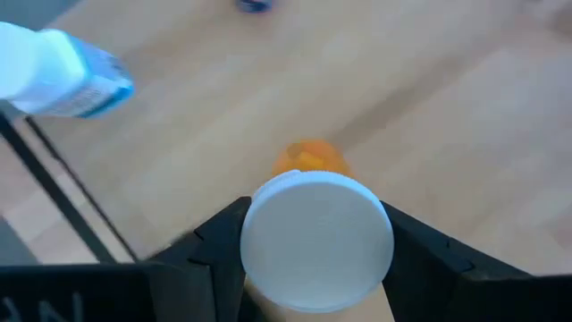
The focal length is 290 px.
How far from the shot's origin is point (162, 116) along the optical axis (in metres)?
0.227

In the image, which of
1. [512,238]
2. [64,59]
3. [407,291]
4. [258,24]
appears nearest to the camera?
[407,291]

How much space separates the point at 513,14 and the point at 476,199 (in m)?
0.242

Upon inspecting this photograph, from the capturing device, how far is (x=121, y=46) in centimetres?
22.0

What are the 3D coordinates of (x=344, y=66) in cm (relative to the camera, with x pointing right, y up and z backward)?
(4.4, 7.7, -22.8)

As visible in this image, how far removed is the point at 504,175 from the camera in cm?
38.9

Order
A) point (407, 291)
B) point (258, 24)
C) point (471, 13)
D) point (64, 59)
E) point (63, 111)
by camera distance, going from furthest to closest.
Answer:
1. point (471, 13)
2. point (258, 24)
3. point (63, 111)
4. point (64, 59)
5. point (407, 291)

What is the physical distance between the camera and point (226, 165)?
234mm

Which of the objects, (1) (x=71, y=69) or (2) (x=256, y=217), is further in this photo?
(1) (x=71, y=69)

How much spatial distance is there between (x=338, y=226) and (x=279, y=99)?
16.6 cm

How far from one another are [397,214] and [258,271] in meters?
0.045

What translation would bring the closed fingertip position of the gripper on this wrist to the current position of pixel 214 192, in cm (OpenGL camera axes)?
(-7.0, -0.4, -12.6)

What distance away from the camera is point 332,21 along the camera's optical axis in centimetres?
22.3

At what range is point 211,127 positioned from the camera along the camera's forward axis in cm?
23.0

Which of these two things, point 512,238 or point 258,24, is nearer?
point 258,24

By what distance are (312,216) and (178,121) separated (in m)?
0.182

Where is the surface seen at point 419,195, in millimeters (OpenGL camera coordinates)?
(177, -43, -390)

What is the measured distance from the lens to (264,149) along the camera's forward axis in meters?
0.233

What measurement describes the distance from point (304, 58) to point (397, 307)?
191 mm

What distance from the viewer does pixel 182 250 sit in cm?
6.6

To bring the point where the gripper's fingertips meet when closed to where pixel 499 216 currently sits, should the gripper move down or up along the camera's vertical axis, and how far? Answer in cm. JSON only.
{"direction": "down", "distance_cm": 5.3}

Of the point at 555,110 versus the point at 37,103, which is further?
the point at 555,110

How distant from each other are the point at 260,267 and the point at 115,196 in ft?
0.655

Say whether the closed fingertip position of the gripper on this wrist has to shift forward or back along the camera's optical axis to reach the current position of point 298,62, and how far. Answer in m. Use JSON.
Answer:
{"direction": "forward", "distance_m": 0.117}

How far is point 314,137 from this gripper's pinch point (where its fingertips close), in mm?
131

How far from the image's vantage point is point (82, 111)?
200mm

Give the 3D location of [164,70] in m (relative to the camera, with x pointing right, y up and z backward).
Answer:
(-0.096, 0.073, -0.223)
